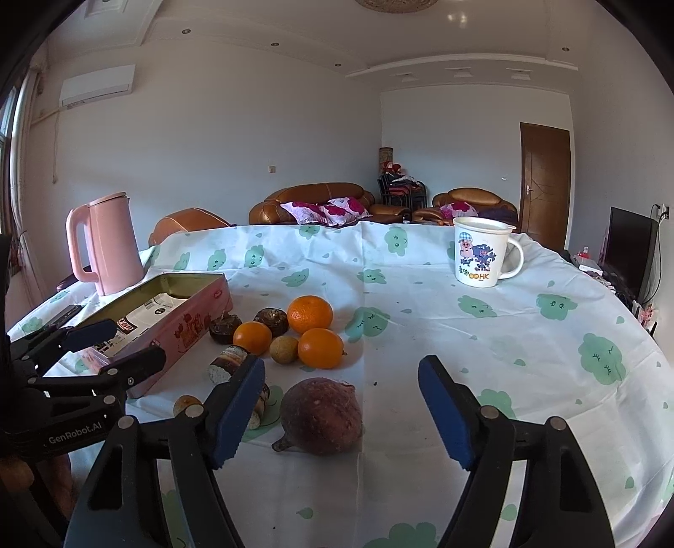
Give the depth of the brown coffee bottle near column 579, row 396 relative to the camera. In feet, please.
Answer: not in frame
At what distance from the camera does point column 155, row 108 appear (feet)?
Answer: 5.0 feet
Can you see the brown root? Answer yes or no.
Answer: yes
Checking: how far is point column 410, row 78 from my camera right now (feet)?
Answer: 10.1 feet
